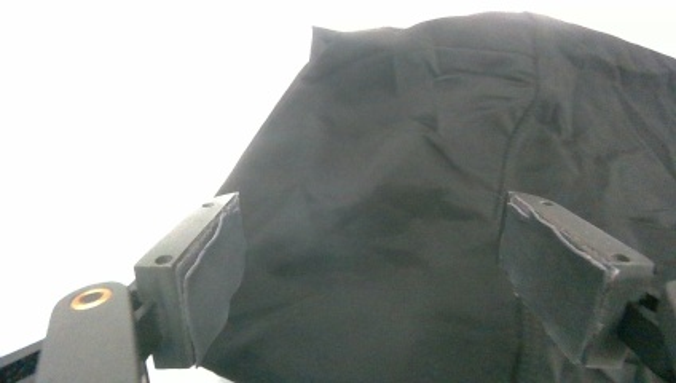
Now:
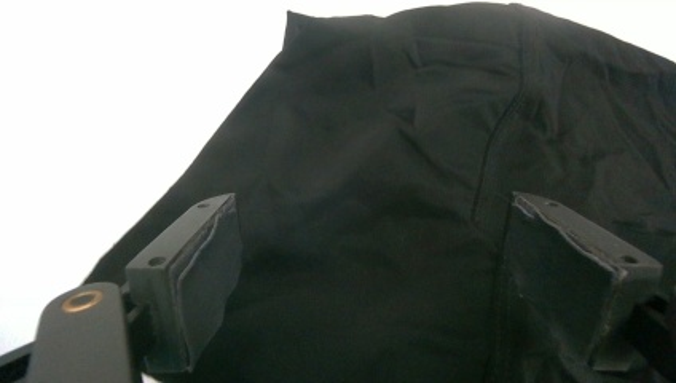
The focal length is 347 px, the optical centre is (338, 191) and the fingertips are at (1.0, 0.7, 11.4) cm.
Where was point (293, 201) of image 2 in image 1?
[328, 206]
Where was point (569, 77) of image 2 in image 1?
[583, 80]
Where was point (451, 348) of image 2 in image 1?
[476, 341]
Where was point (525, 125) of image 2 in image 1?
[541, 128]
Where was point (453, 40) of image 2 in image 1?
[467, 48]
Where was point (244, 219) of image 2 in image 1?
[281, 224]
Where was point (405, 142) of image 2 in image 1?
[430, 148]
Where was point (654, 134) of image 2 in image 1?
[666, 133]
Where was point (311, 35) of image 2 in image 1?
[336, 49]
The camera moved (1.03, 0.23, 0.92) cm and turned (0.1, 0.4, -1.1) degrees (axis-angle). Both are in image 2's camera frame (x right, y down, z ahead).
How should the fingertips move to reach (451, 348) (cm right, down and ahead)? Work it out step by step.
Same point in image 1: (476, 341)
Lens distortion: small
Without the rotation = (476, 341) rotated by (-0.1, -0.4, 1.1) degrees = (470, 344)
Parallax in x = 470 - 451 = 19 px
Pixels from centre = 470 - 338 = 132 px
Depth = (focal length * move right - pixels from centre * move ahead) / parallax = (347 * 1.03 - 132 * 0.92) / 19 = (357.41 - 121.44) / 19 = 235.97 / 19 = 12.4 cm
Right of the camera = (x - centre x) * depth / focal length = (451 - 338) * 12.4 / 347 = 4.0 cm
Down from the camera = (y - centre y) * depth / focal length = (348 - 191) * 12.4 / 347 = 5.6 cm
From the fingertips = (right, down, depth) - fingertips = (4.0, 5.6, 12.4) - (1.0, 0.7, 11.4) = (3.0, 4.9, 1.0) cm
Between the fingers? no
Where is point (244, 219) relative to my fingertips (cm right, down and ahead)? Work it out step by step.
Same point in image 1: (281, 224)
Lens distortion: small
Without the rotation = (281, 224) rotated by (-0.1, -0.4, 1.1) degrees = (278, 224)
Parallax in x = 278 - 244 = 34 px
Pixels from centre = 278 - 338 = -60 px
Depth = (focal length * move right - pixels from centre * move ahead) / parallax = (347 * 1.03 - (-60) * 0.92) / 34 = (357.41 - (-55.2)) / 34 = 412.61 / 34 = 12.1 cm
Right of the camera = (x - centre x) * depth / focal length = (244 - 338) * 12.1 / 347 = -3.3 cm
Down from the camera = (y - centre y) * depth / focal length = (219 - 191) * 12.1 / 347 = 1.0 cm
From the fingertips = (right, down, depth) - fingertips = (-3.3, 1.0, 12.1) - (1.0, 0.7, 11.4) = (-4.3, 0.3, 0.7) cm
Between the fingers? maybe
